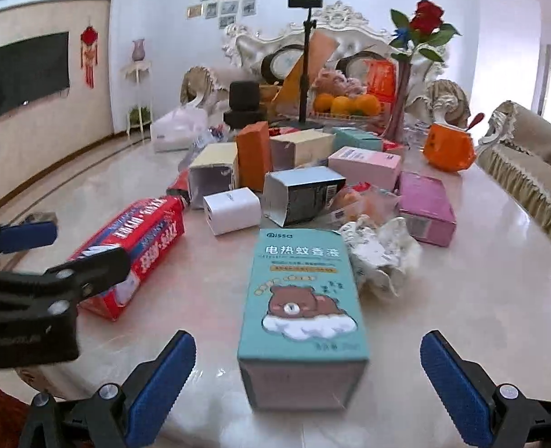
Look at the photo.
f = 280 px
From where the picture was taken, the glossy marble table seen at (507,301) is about 0.158 m away.
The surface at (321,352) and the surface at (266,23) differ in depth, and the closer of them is the surface at (321,352).
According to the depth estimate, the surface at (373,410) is 0.105 m from the camera.
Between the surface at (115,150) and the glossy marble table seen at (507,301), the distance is 3.365 m.
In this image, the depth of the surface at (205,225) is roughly 0.255 m.
